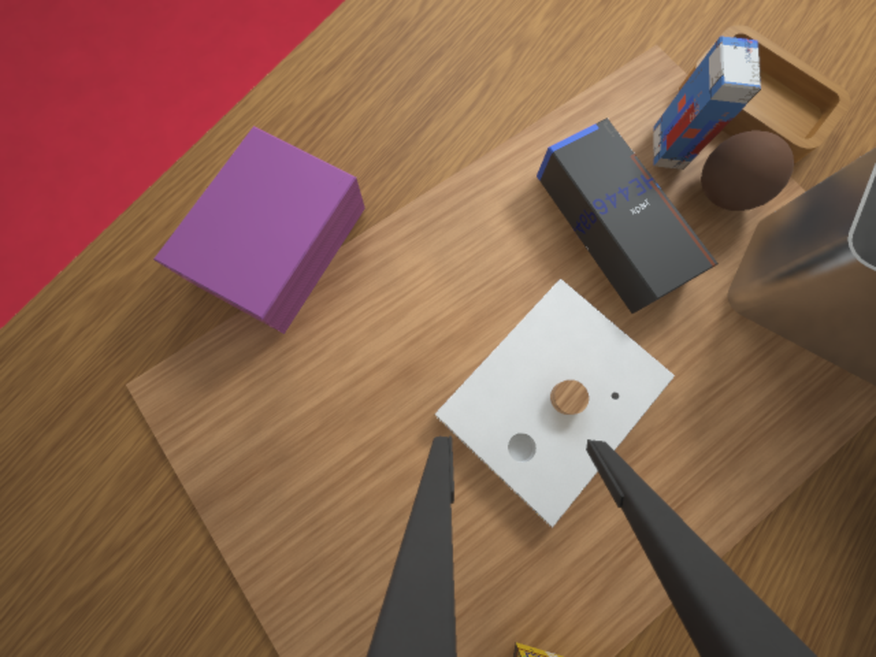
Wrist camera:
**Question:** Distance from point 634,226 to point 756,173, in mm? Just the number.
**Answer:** 70

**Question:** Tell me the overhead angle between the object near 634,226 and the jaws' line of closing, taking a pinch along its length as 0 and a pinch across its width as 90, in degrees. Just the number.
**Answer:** 59

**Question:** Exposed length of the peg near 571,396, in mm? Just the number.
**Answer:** 8

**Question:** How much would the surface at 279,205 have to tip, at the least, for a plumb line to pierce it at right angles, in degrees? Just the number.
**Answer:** 0

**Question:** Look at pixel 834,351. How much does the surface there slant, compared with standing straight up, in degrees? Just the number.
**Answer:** 0

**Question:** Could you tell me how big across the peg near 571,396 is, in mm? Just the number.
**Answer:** 17

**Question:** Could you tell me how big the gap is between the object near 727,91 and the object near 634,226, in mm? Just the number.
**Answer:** 28

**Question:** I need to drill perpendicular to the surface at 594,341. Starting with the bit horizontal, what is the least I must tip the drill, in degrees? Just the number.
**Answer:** 90

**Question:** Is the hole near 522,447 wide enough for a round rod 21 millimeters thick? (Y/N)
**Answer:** N

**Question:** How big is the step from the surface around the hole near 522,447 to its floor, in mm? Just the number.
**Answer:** 8

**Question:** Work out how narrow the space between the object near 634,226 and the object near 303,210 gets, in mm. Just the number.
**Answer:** 107

